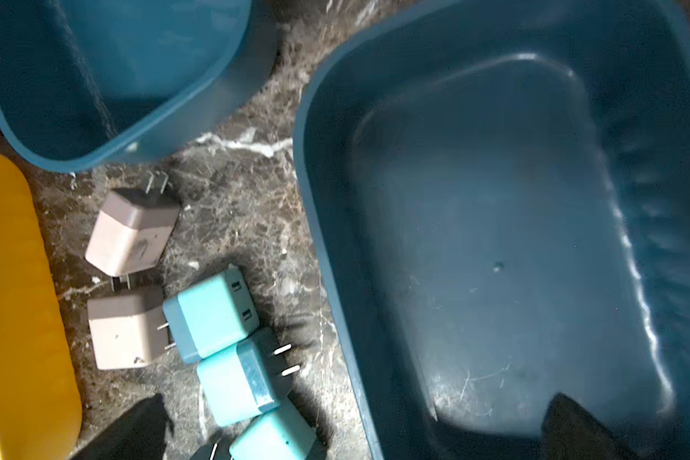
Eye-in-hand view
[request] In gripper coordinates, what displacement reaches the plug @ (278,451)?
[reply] 1.7 in to the left, then 5.2 in down, then 2.8 in forward
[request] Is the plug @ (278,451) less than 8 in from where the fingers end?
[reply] yes
